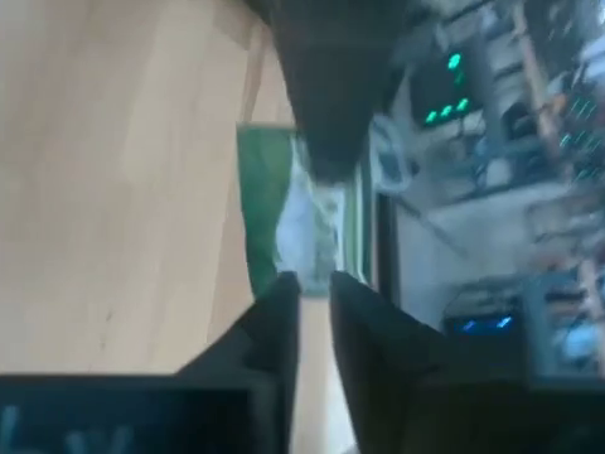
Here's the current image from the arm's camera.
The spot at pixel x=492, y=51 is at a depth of 3.28m.
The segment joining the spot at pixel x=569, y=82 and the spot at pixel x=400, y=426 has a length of 3.89m.
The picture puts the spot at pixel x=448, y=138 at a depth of 3.30m.
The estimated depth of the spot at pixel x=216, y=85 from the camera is 0.34m.
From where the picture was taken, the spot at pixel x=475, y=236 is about 3.53m away.
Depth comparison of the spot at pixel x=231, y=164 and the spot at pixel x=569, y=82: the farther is the spot at pixel x=569, y=82.
